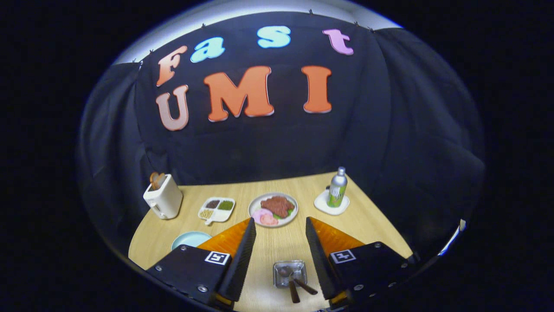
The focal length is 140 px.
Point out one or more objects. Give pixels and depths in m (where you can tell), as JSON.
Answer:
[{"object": "small square silvery metal plate", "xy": [290, 274]}, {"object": "silver-green bottle", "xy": [337, 189], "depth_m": 0.472}, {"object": "white toaster", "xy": [163, 200], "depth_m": 0.447}, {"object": "white four-part tray", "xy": [216, 210], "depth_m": 0.573}, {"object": "pale wooden tabletop", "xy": [277, 243], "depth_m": 0.413}]

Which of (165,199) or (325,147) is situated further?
(325,147)

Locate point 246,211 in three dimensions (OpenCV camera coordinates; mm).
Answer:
(-153, 256, 587)

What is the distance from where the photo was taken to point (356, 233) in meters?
0.40

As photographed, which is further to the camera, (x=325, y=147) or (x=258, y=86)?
(x=325, y=147)

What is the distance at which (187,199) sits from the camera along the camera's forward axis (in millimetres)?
671

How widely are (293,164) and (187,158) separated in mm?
715

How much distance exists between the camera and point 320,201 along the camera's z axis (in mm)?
593

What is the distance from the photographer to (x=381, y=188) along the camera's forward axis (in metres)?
0.86

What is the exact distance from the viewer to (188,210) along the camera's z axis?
574 mm

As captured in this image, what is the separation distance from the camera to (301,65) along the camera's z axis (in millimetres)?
551

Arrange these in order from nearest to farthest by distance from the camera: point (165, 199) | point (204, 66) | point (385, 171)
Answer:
point (165, 199) < point (204, 66) < point (385, 171)

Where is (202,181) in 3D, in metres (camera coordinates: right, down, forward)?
(-0.578, 0.169, 0.921)

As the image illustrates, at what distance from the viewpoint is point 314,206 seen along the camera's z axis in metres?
0.58

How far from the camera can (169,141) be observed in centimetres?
75.2

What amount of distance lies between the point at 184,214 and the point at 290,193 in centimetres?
56.8

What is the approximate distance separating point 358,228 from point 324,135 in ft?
1.85

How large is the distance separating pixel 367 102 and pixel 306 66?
412 millimetres
